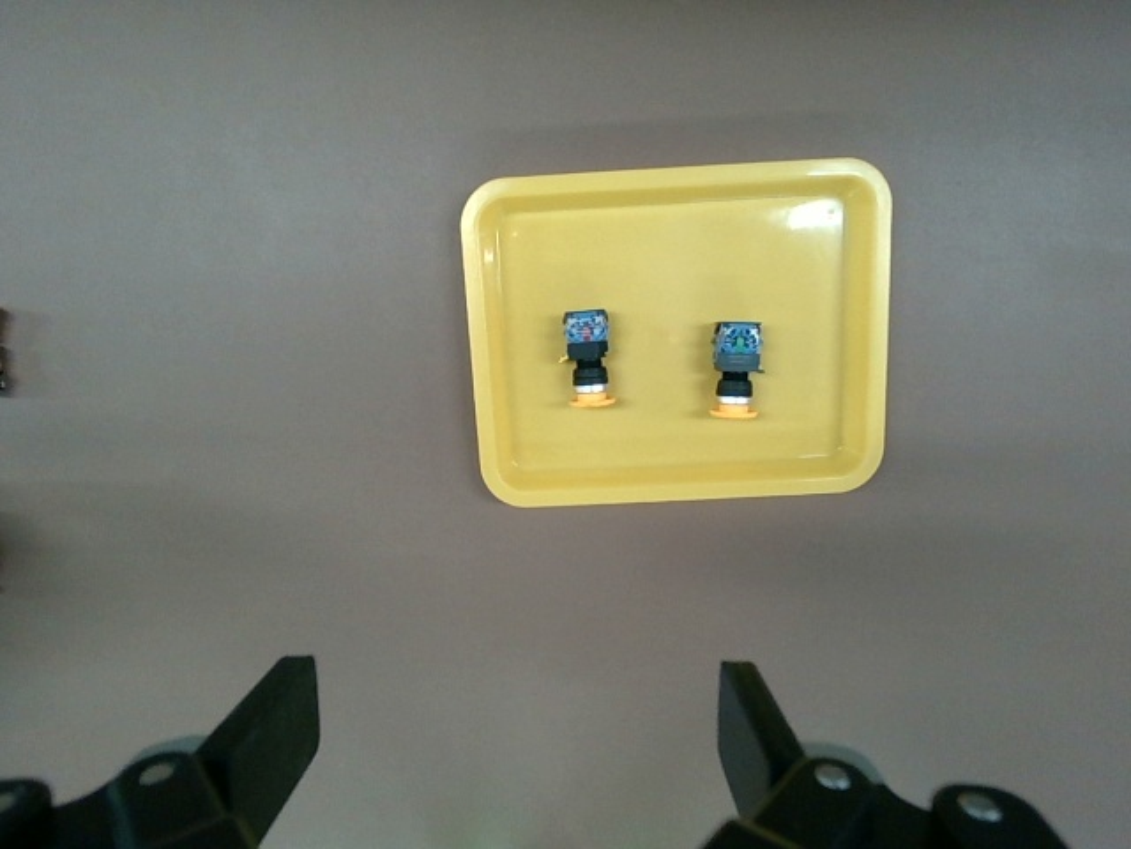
Could a parallel gripper set to 270 millimetres close around the yellow tray located at (780, 246)?
(a) No
(b) Yes
-> a
For this image, determine the depth of the yellow tray located at (780, 246).
(a) 556 millimetres
(b) 1124 millimetres
(c) 2273 millimetres
-> a
